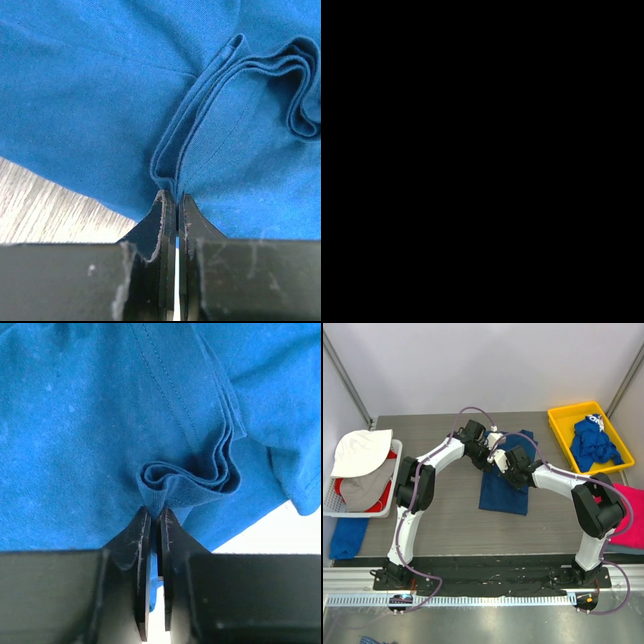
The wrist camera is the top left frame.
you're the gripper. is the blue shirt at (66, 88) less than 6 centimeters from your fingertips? No.
